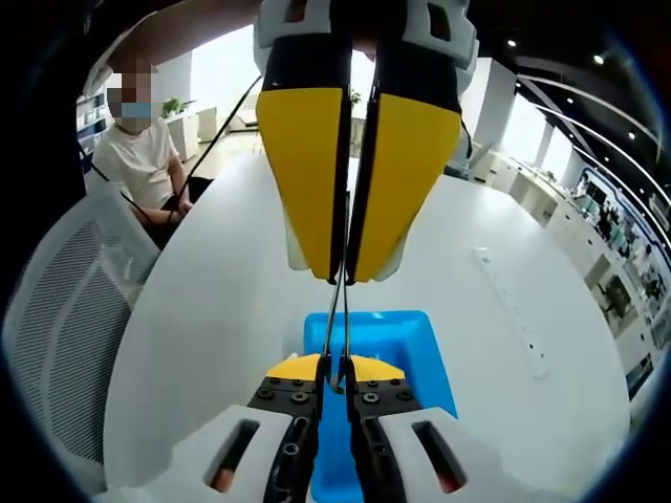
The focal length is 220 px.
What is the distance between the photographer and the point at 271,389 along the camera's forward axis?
6.9 centimetres

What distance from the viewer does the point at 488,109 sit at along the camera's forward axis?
2506 millimetres

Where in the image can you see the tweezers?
(331, 321)

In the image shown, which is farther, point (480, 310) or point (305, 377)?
point (480, 310)

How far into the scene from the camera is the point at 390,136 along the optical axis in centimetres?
4.2

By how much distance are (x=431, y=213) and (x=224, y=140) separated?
160.37 inches

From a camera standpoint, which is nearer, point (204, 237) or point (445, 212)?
point (204, 237)

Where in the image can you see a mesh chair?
(64,303)

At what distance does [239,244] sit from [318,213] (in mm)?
310

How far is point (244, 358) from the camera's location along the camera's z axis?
0.646ft

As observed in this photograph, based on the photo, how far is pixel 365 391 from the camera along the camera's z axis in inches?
2.84

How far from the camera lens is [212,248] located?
30.5 centimetres

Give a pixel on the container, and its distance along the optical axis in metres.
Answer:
(408, 347), 0.219 metres

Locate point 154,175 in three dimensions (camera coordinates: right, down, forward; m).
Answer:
(-0.737, -0.326, 0.619)

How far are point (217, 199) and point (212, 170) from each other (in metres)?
2.359

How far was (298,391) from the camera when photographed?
0.071 meters

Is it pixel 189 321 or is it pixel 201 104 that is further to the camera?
pixel 201 104

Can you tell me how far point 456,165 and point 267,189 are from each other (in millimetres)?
1899

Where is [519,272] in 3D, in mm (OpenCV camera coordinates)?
(398, 36, 366)

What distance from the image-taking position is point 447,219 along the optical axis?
47.5cm
